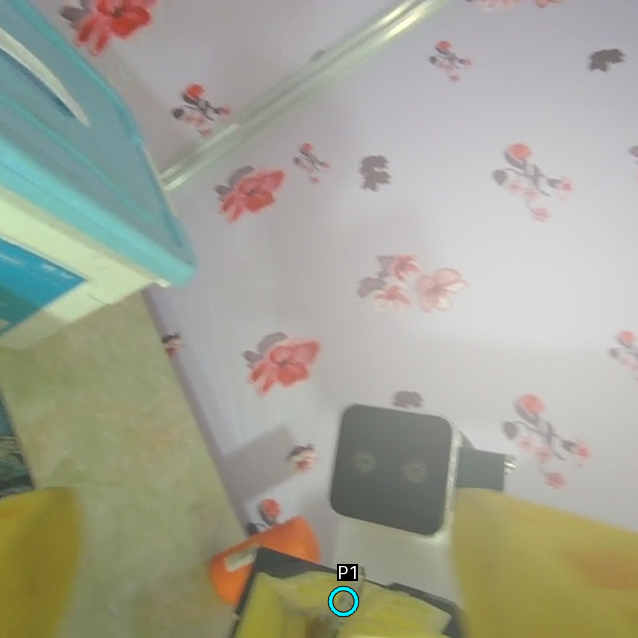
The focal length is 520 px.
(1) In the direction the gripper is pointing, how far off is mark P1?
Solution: 0.9 centimeters
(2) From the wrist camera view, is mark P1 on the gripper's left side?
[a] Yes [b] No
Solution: b
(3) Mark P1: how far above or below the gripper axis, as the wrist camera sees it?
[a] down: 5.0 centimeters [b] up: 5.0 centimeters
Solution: a
